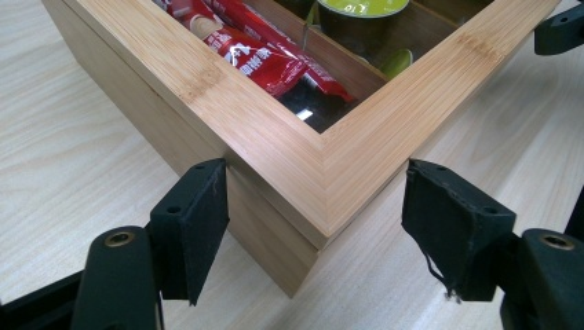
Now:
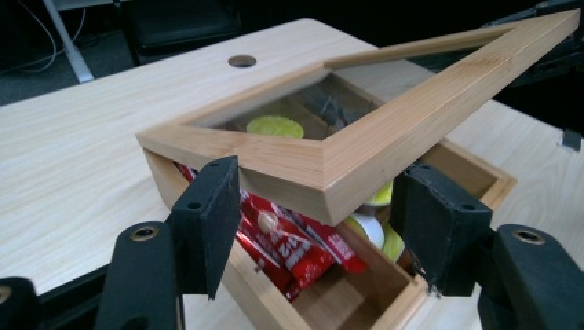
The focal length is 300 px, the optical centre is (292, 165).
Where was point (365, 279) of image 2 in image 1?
hidden
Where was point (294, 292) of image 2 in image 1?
hidden
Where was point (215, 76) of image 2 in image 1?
out of view
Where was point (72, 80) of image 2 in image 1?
out of view
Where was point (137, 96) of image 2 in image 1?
out of view
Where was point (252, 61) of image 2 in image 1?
out of view
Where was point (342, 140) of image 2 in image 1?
moved
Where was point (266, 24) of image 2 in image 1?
out of view
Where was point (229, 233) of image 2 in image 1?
on the gripper
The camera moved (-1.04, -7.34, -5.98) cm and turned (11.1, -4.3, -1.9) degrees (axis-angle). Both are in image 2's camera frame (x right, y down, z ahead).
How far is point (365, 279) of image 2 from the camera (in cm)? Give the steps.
Same point in image 1: hidden, so can't triangulate
Estimated depth ≈ 22.5 cm
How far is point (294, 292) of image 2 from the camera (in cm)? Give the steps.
Same point in image 1: hidden, so can't triangulate
Estimated depth ≈ 21.7 cm
